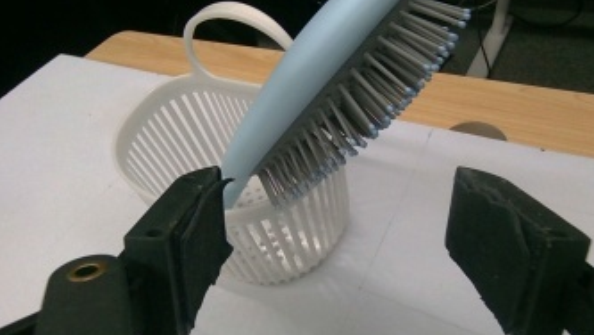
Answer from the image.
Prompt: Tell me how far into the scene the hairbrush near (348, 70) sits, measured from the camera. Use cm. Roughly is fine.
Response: 12 centimetres.

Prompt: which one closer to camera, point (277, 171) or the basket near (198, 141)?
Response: Point (277, 171).

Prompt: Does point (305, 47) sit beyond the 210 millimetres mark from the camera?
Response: No.

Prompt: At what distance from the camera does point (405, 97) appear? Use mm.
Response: 119 millimetres.

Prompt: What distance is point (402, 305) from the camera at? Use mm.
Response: 224 millimetres.

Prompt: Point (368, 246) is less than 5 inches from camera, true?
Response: No.

